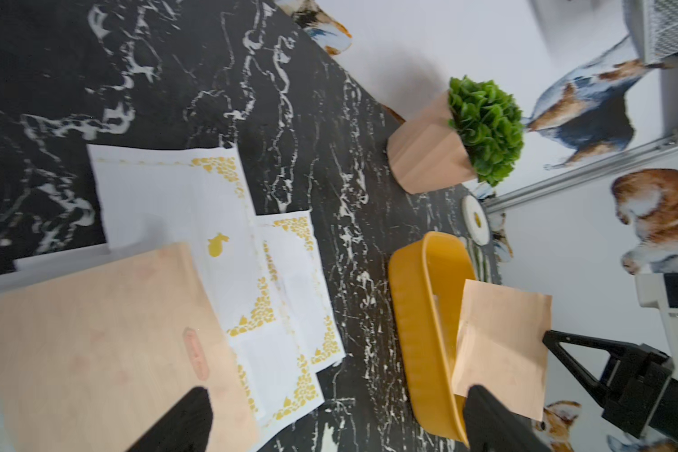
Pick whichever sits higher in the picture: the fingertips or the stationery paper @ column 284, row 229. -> the stationery paper @ column 284, row 229
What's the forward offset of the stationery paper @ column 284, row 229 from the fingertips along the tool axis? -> approximately 20.3 centimeters
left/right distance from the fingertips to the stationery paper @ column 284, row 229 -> left: 5.4 centimeters
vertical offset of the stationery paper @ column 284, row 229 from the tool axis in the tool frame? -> down: 4.4 centimeters
